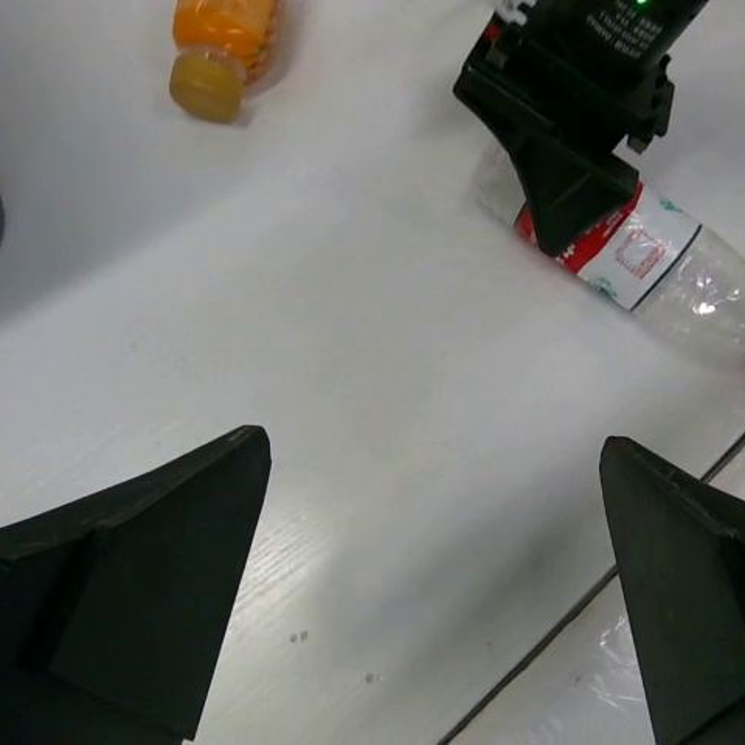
Depth estimate for the bottle @ (224, 38), please. 13.9 in
How far sideways must you move the gripper to be aligned with the bottle @ (224, 38)? left 5.2 in
